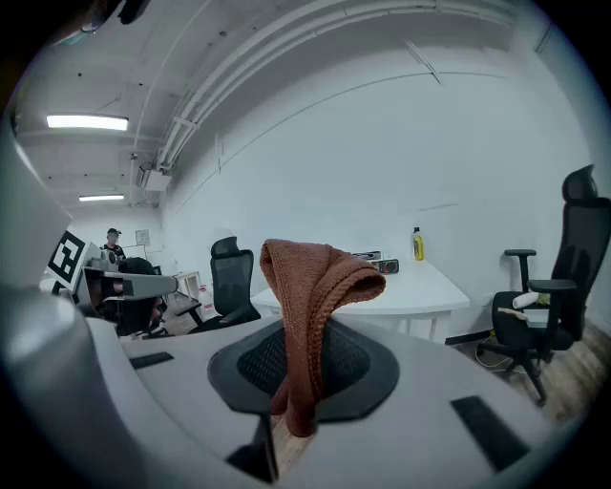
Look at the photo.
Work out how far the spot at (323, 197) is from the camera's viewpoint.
106.9 cm.
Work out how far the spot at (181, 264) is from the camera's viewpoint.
288.2 cm.
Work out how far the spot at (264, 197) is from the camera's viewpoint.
133.7 cm.
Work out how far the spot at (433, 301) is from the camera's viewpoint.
36.1 cm.
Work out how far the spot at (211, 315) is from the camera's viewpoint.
195.8 cm.
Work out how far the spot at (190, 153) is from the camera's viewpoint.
207.1 cm.
